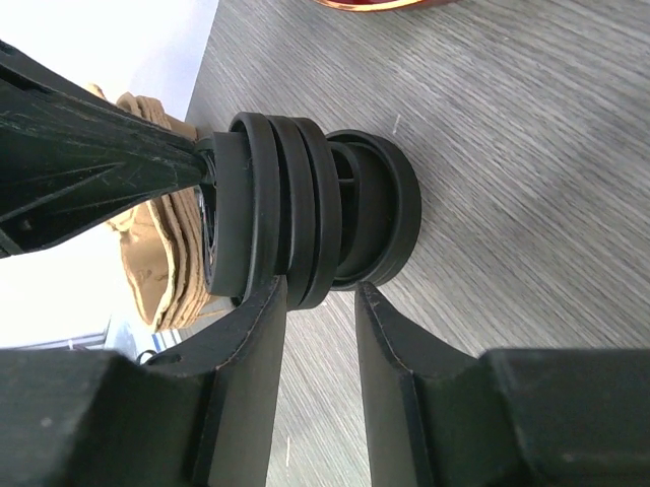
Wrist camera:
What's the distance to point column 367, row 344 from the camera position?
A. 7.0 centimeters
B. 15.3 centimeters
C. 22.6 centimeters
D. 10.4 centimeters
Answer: D
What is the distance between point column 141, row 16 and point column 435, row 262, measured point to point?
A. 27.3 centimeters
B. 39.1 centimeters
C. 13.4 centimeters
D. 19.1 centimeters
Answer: B
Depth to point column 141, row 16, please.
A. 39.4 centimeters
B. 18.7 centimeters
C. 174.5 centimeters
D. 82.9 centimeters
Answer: A
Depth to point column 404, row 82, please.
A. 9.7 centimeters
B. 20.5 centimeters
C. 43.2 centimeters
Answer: B
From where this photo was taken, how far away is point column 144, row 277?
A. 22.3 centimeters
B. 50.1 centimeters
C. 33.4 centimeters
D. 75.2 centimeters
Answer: C
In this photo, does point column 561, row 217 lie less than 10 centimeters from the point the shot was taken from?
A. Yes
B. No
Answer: B
